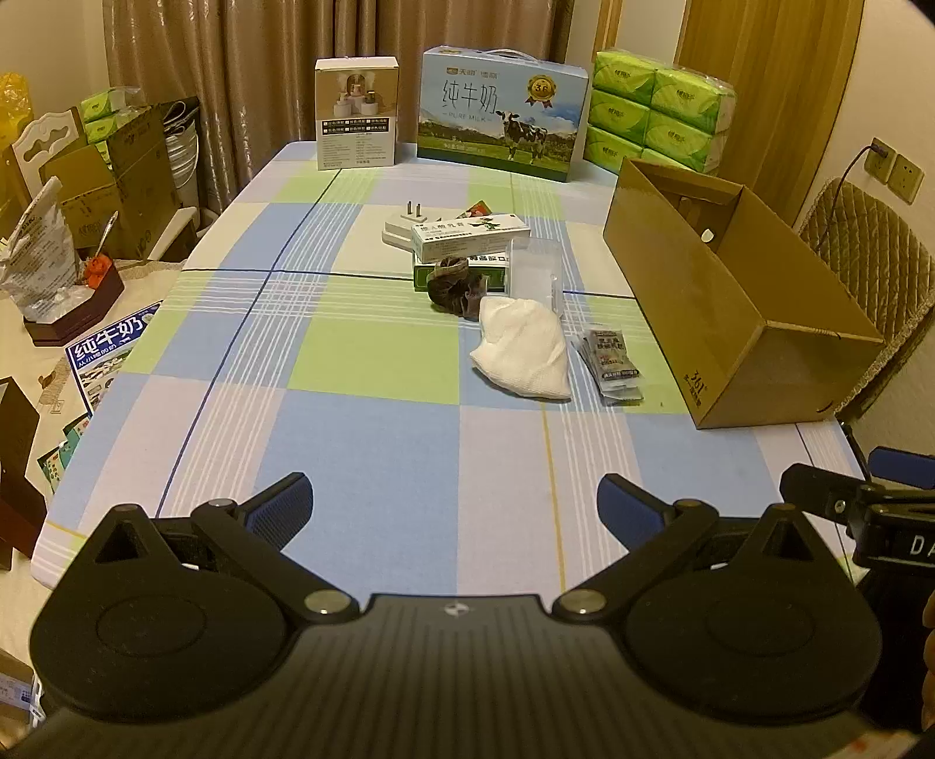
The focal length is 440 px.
### Out of the small product box at pixel 355,90 and the white cloth at pixel 520,354, which is the smaller object in actual size?
the white cloth

### Find the small product box at pixel 355,90 in the image. Is the white cloth at pixel 520,354 to the right or left of it?
right

### With respect to the milk carton case at pixel 498,109, what is the relative position of the cardboard box at pixel 764,338 along the camera's left/right, up/down and forward/back axes?
right by 16.5 centimetres, down by 40.8 centimetres, back by 35.4 centimetres

### With respect to the picture, does the milk carton case at pixel 498,109 head down or up to reach the white cloth at pixel 520,354?
down

### In the picture, does the path from the small product box at pixel 355,90 to the cardboard box at pixel 764,338 go down or up?
down

